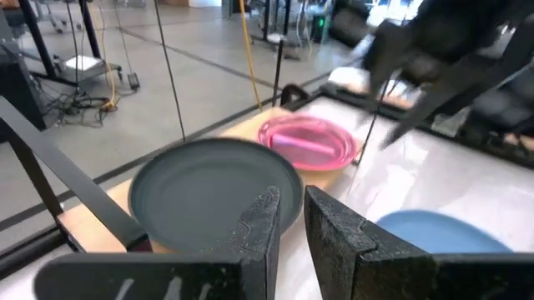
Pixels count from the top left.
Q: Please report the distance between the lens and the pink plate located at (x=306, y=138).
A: 45.3 centimeters
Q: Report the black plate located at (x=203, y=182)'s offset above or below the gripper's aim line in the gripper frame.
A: Down: 9.7 centimeters
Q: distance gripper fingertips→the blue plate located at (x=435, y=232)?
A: 33.9 centimeters
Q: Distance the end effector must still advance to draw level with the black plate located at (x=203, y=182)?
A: 21.3 centimeters
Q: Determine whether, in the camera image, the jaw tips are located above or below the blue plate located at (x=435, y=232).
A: Above
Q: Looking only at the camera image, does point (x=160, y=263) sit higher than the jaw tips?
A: No
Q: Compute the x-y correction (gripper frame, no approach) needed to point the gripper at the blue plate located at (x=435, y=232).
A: Right: 21.1 centimeters, down: 16.7 centimeters
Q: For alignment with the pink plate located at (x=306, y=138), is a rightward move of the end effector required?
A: Yes
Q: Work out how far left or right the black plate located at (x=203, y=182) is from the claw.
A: Left: 9.5 centimeters
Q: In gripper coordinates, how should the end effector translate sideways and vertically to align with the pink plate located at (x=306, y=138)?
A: Right: 5.1 centimeters, down: 7.7 centimeters
